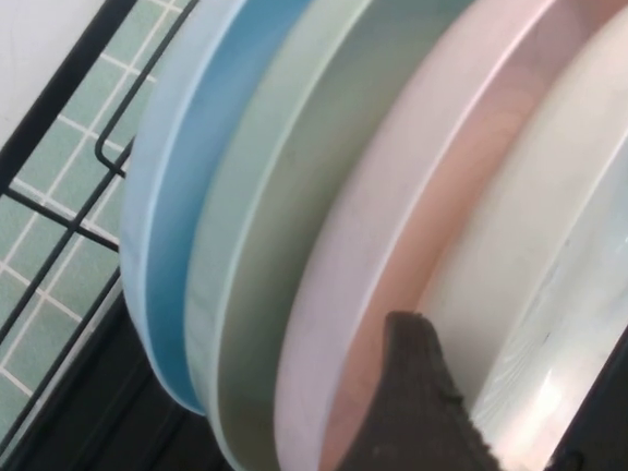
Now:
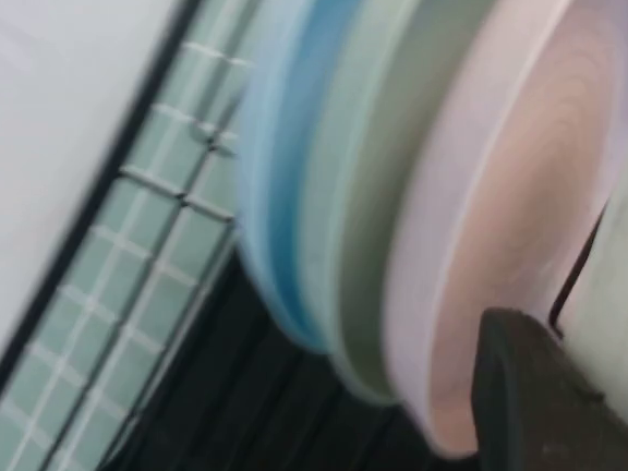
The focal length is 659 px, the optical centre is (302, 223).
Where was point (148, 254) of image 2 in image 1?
[30, 284]
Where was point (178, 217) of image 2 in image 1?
[67, 244]
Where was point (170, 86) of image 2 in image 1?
[81, 101]
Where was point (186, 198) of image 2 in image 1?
[81, 225]
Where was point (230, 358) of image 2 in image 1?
[109, 410]
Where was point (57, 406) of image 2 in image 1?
out of view
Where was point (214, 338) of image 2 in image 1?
[93, 386]
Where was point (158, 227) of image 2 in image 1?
[46, 253]
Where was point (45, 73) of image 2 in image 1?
out of view
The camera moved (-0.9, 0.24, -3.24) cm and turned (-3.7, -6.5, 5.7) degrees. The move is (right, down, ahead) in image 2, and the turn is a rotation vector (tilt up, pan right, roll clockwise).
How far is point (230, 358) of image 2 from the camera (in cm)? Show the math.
Match in image 1: (109, 410)
Lens distortion: small
With the camera's turn undone = (109, 410) rotated by (3.7, 6.5, -5.7) degrees = (207, 375)
Disparity in x = 207 − 230 = -23 px
Pixels from centre = 207 − 302 = -95 px
Depth = (focal length × move right − pixels from centre × move ahead) / disparity = (659 × (-0.9) − (-95) × (-3.24)) / (-23) = (-593.1 − 307.8) / (-23) = -900.9 / (-23) = 39.2 cm
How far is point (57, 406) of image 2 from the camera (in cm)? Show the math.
Match in image 1: out of view, so can't triangulate
Depth by eye ≈ 46.5 cm
